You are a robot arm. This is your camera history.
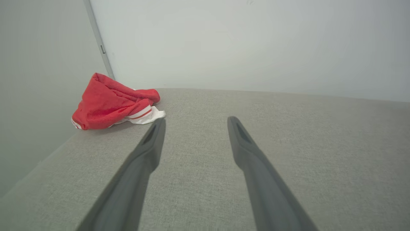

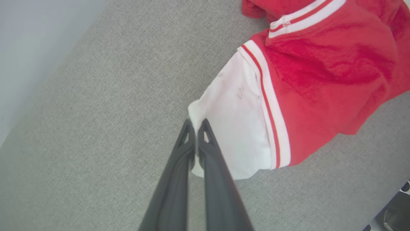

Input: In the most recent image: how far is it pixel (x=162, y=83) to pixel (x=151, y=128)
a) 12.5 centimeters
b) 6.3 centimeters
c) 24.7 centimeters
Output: b
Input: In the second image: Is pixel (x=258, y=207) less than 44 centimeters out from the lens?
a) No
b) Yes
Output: b
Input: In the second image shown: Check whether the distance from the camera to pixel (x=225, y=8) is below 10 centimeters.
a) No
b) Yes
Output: a
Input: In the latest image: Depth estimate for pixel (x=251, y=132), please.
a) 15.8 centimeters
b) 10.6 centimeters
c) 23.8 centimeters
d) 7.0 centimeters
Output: a
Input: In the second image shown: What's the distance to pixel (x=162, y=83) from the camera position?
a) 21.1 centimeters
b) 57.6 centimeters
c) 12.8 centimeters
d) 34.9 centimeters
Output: a
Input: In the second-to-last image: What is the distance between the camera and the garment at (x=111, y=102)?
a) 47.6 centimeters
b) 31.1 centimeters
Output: b
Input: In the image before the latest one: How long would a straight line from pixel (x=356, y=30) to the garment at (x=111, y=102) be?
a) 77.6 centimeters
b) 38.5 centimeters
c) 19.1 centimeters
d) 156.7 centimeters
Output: a
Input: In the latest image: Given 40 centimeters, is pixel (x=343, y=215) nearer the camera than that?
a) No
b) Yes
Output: b
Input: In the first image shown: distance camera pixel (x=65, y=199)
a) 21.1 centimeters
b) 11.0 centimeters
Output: a
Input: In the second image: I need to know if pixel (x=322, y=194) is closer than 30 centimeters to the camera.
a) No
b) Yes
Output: b
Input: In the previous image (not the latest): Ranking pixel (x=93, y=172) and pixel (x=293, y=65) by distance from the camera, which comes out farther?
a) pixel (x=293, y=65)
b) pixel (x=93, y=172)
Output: a
